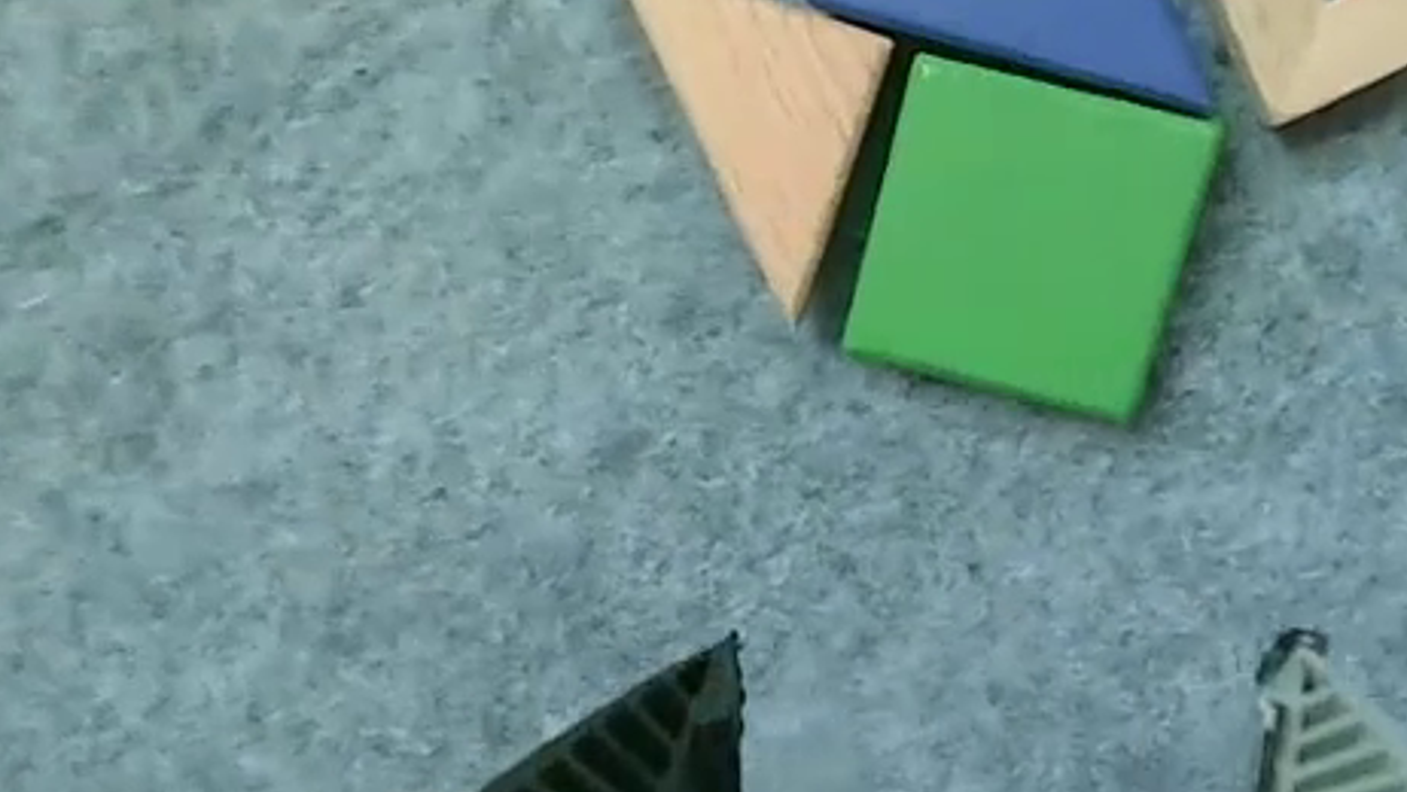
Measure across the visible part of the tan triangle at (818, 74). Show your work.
True size ≈ 2.4 cm
Opposite edges: (696, 135), (887, 41)
Size in pixels = √((887 − 696)² + (135 − 41)²) = 213 px
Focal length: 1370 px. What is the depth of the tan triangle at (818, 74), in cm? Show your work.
Depth = focal length × true size / size in pixels = 1370 × 2.4 / 213 = 15.4 cm
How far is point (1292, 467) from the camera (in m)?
0.17
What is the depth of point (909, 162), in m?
0.16
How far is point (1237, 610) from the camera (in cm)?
17.3
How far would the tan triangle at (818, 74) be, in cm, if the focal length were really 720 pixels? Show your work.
Depth = focal length × true size / size in pixels = 720 × 2.4 / 213 = 8.1 cm
